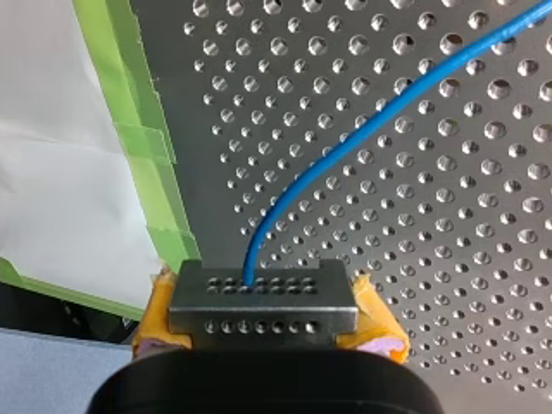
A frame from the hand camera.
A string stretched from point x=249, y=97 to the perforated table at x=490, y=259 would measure 15.8 cm.
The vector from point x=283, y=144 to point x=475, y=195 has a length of 10.4 cm.
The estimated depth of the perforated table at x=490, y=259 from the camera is 28.7 cm.
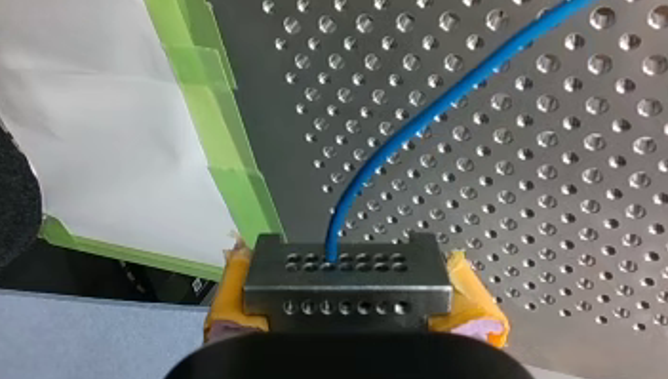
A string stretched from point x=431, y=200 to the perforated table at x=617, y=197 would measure 9.6 cm.
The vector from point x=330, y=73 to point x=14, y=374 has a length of 57.8 cm.
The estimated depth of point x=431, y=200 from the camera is 32.7 cm.
